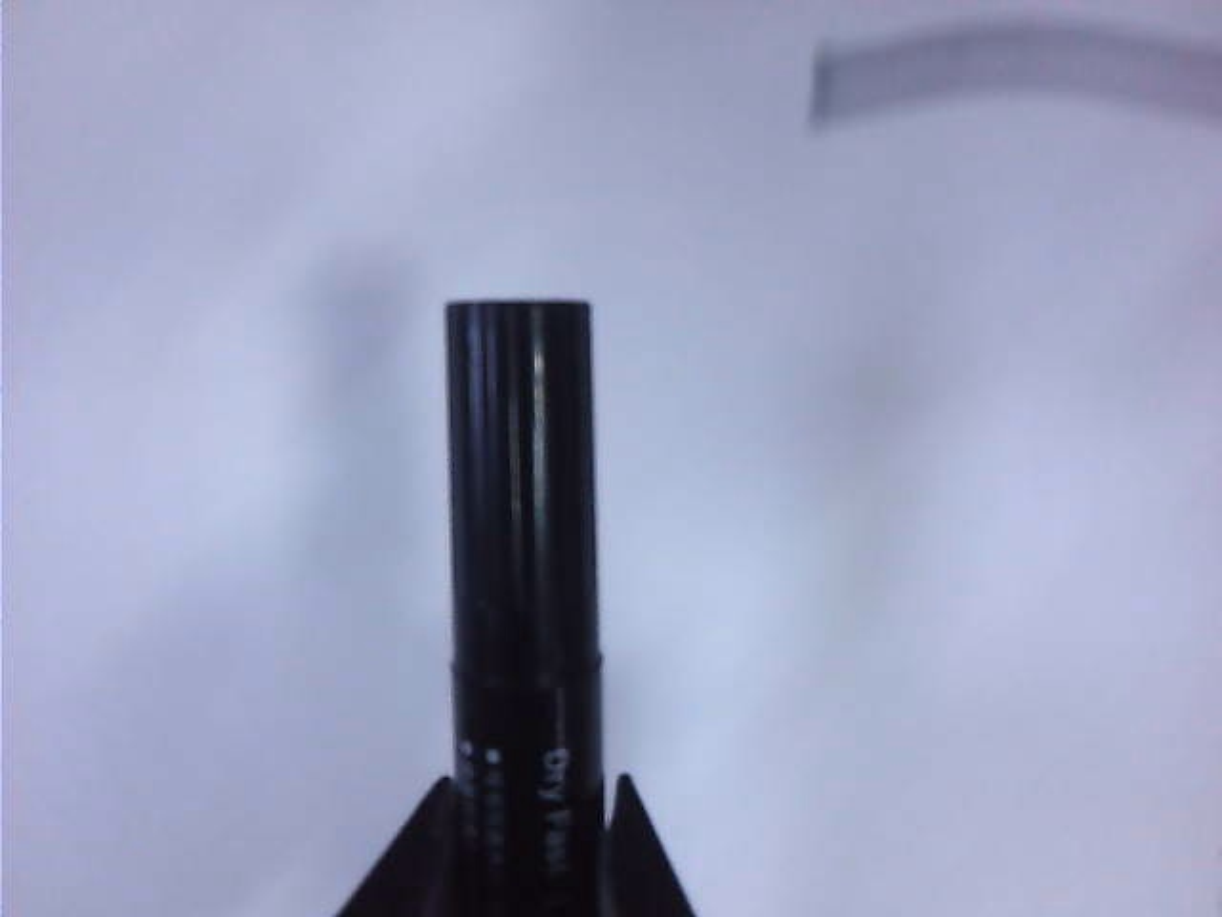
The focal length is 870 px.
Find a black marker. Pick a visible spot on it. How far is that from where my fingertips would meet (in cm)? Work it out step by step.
Where the fingertips would meet: pixel (540, 793), depth ≈ 9.6 cm
Black marker: pixel (527, 711), depth ≈ 8.3 cm
Ahead = object depth - fingertip depth = 8.3 - 9.6 = -1.3 cm
Right of the fingertips ≈ 0.0 cm
Down from the fingertips ≈ -1.3 cm
Straight-line distance = √(ahead² + right² + down²) = √((-1.3)² + 0.0² + (-1.3)²) = 1.8 cm
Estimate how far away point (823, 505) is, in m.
0.153
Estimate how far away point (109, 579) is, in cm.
15.1
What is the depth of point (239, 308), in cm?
14.9
